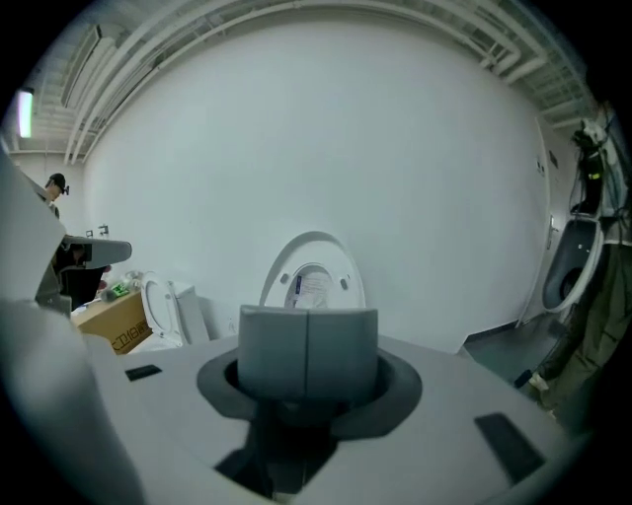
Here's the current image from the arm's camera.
3D dist point (222, 324) to the lid at pixel (314, 271):
29 inches
point (275, 260) distance to camera:
22 inches
additional distance point (222, 324) beyond the lid at pixel (314, 271):
9 inches
